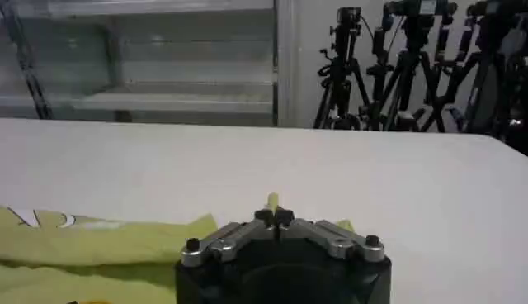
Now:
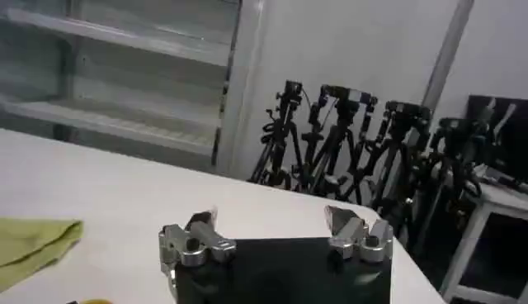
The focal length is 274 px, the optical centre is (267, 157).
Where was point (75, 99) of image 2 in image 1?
[127, 84]
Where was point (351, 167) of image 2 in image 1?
[428, 96]
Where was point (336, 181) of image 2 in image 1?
[411, 116]
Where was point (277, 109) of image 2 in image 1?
[333, 47]
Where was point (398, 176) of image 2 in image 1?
[496, 95]
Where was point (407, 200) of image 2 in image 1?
[513, 121]
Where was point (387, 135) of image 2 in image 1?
[474, 49]
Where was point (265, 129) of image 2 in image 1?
[320, 73]
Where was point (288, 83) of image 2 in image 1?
[344, 10]
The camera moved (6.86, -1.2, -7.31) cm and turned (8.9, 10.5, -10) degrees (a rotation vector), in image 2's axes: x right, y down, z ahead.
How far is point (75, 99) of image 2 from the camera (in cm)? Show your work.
Same point in image 1: (127, 84)
Lens distortion: small
Without the rotation = (127, 84) rotated by (-8.9, -10.5, 10) degrees = (77, 93)
Parallax in y = 93 - 99 = -6 px, too small to triangulate
Depth ≈ 143.8 cm
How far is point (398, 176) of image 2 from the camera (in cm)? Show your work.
Same point in image 1: (496, 95)
Lens distortion: small
Without the rotation = (496, 95) rotated by (-8.9, -10.5, 10) degrees = (422, 174)
Parallax in x = 422 - 398 = 24 px
Pixels from centre = 422 - 267 = 155 px
Depth = (focal length × move right - pixels from centre × move ahead) / parallax = (274 × 6.86 - 155 × (-7.31)) / 24 = (1879.64 - (-1133.05)) / 24 = 3012.69 / 24 = 125.5 cm
